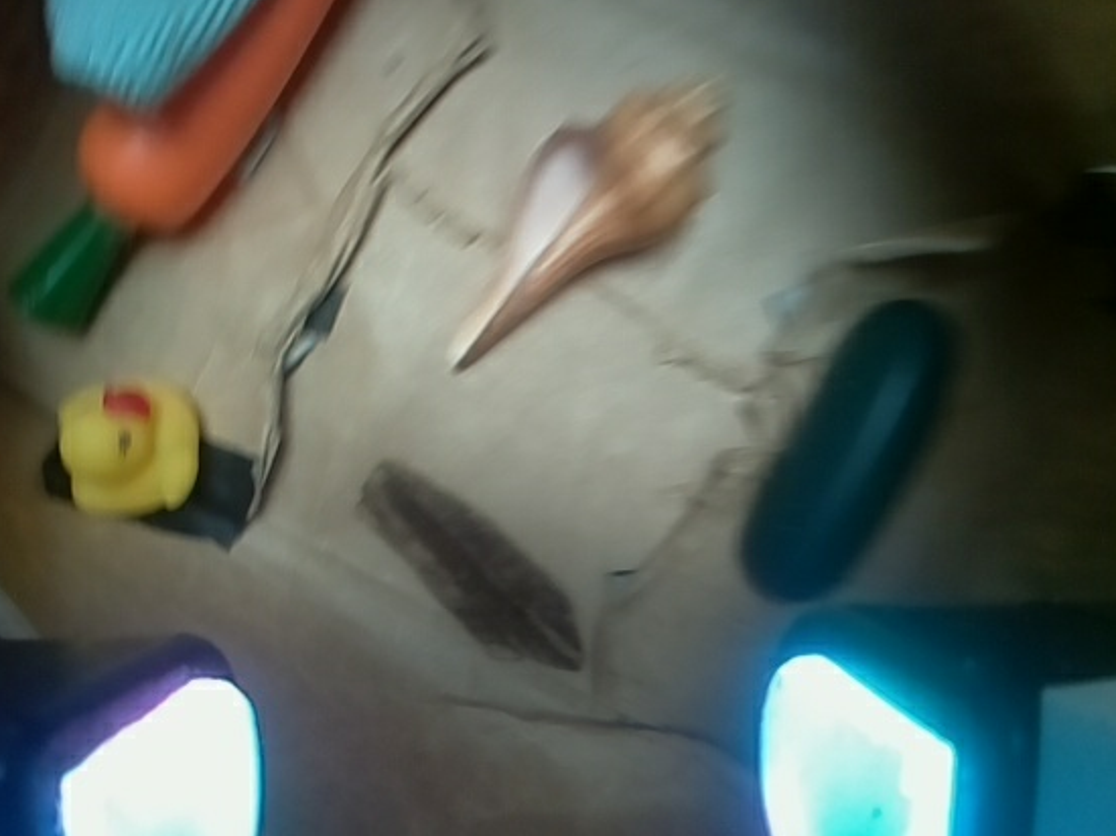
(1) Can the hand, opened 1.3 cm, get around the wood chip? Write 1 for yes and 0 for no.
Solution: 0
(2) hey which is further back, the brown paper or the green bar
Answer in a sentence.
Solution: Depth comparison of the brown paper and the green bar: the farther is the brown paper.
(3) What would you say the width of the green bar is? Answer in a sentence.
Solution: The green bar has a width of 2.6 cm.
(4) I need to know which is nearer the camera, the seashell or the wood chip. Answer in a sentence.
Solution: Checking the seashell against the wood chip, the one with less depth is the seashell.
